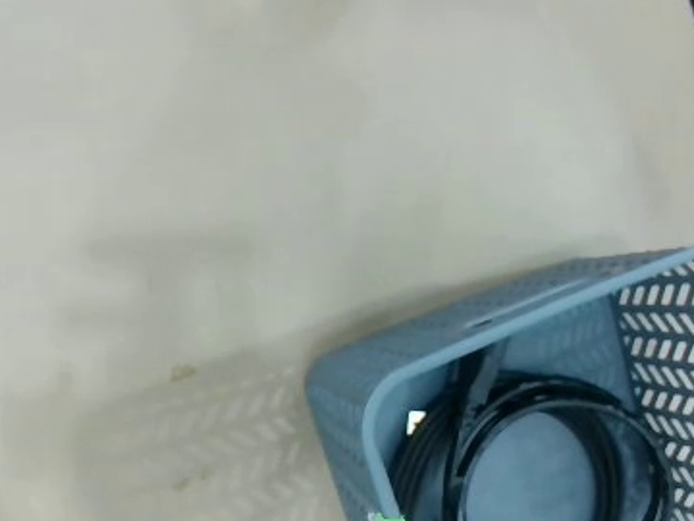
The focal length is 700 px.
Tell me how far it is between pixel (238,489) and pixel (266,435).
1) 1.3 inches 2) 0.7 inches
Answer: 1) 1.3 inches
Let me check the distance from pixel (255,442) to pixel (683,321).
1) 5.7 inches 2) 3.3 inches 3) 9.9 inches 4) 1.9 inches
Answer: 3) 9.9 inches
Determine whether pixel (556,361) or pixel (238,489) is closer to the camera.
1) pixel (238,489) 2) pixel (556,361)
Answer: 1) pixel (238,489)
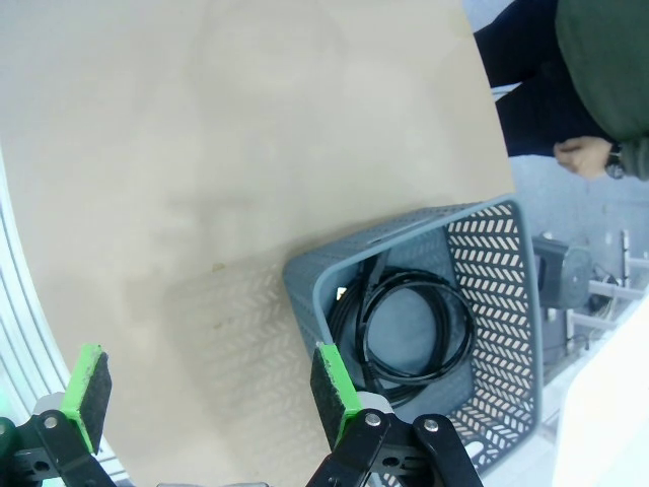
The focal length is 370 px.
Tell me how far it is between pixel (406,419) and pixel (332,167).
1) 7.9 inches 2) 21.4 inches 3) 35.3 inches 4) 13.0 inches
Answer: 4) 13.0 inches
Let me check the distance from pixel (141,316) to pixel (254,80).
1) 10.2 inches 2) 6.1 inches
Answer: 1) 10.2 inches
